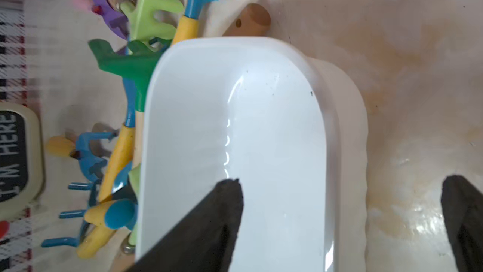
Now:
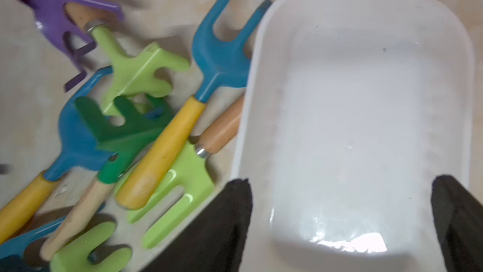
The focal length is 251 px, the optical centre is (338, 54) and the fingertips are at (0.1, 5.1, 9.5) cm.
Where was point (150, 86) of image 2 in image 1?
[155, 29]
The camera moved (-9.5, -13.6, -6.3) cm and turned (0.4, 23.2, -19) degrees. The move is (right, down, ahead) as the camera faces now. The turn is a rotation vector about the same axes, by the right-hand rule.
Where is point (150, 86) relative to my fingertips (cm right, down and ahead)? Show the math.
Match in image 1: (155, 29)
Lens distortion: small
Corrected for the turn = (155, 29) rotated by (-0.4, -23.2, 19) degrees = (-46, -96)
Parallax in x = -46 - 150 = -196 px
Pixels from centre = -46 - 338 = -384 px
Depth = (focal length * move right - pixels from centre * move ahead) / parallax = (251 * (-9.5) - (-384) * (-6.3)) / (-196) = (-2384.5 - 2419.2) / (-196) = -4803.7 / (-196) = 24.5 cm
Right of the camera: about -18.5 cm
Down from the camera: about 2.9 cm
Offset = (right, down, depth) - fingertips = (-18.5, 2.9, 24.5) - (0.1, 5.1, 9.5) = (-18.6, -2.2, 15.0) cm
Between the fingers? no
